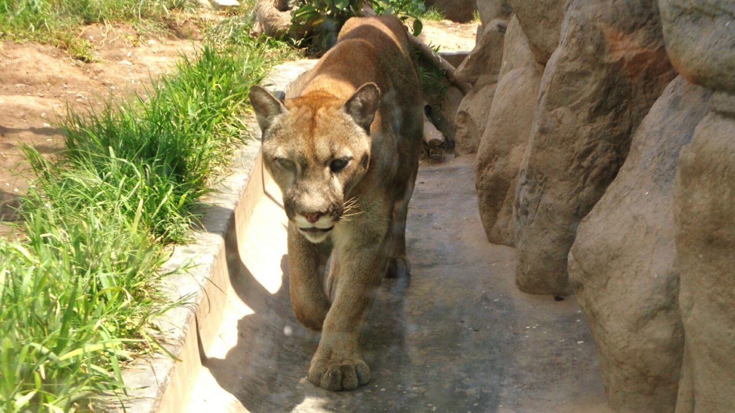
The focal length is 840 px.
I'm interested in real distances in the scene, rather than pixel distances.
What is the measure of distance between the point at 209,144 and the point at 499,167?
88.0 inches

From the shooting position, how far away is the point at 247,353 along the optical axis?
5.00 m

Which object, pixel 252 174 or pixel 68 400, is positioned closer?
pixel 68 400

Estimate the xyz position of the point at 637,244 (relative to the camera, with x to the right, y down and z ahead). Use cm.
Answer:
(127, 18, 398)

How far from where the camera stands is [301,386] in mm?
4871

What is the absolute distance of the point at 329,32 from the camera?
10305 millimetres

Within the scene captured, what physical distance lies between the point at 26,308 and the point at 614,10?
3387mm

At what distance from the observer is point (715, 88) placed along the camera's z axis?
10.2 ft

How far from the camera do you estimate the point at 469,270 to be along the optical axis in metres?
6.45

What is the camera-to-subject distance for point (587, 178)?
512cm

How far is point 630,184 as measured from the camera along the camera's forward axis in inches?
167

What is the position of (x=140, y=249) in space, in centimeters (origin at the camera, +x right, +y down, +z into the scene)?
(-118, 22, 437)

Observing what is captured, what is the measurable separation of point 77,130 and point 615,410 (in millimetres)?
4152

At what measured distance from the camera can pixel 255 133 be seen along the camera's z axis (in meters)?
7.24

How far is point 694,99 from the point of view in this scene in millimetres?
3887

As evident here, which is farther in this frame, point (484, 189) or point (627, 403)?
point (484, 189)

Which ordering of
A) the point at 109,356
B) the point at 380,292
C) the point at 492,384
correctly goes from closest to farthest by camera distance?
the point at 109,356, the point at 492,384, the point at 380,292

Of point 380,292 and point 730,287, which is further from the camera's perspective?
point 380,292

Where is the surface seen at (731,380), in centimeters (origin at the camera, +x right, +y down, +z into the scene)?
(136, 65, 315)

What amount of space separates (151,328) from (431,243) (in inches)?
136

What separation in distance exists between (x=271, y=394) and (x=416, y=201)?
12.2ft

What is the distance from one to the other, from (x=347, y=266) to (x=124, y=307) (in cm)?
151

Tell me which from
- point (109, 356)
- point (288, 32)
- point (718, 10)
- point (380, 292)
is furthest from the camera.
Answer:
point (288, 32)
